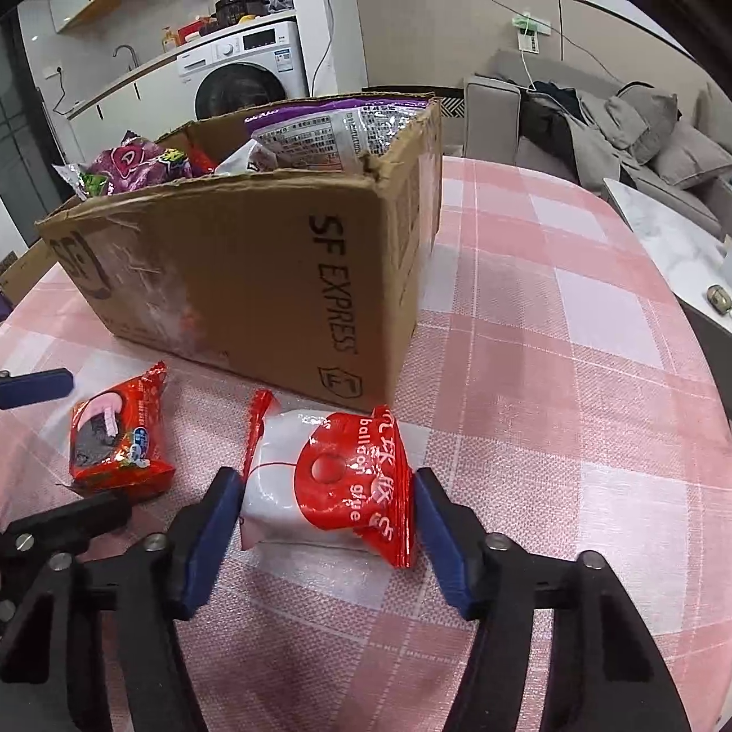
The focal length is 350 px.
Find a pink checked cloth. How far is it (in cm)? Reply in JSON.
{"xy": [557, 397], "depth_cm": 13.6}
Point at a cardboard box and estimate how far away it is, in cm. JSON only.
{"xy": [282, 278], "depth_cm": 9.9}
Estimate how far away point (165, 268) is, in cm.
11.7
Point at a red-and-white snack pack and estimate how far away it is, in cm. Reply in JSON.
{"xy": [329, 478], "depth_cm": 10.4}
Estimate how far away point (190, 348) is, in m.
0.164
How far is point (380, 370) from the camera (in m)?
0.117
